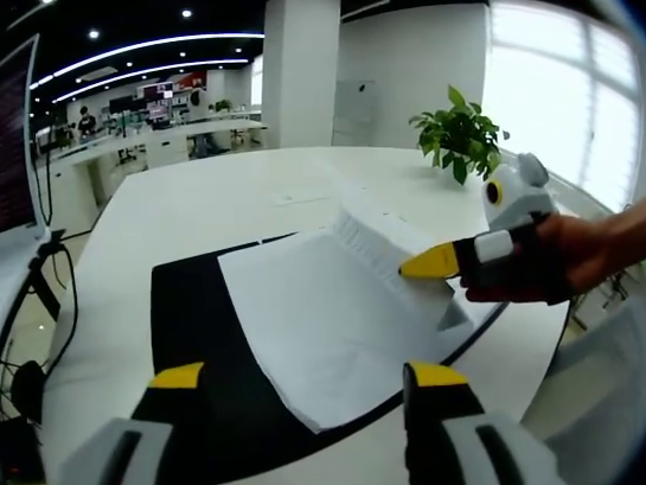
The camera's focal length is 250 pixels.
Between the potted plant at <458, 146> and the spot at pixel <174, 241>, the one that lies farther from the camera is the potted plant at <458, 146>.
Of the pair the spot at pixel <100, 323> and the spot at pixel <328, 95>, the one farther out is the spot at pixel <328, 95>.
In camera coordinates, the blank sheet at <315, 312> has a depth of 0.285 meters.
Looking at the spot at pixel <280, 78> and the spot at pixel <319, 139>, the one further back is the spot at pixel <319, 139>.
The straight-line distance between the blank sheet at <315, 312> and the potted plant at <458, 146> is 0.827 meters.
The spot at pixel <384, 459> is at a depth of 0.146 meters.
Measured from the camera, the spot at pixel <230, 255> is 0.369 meters away.
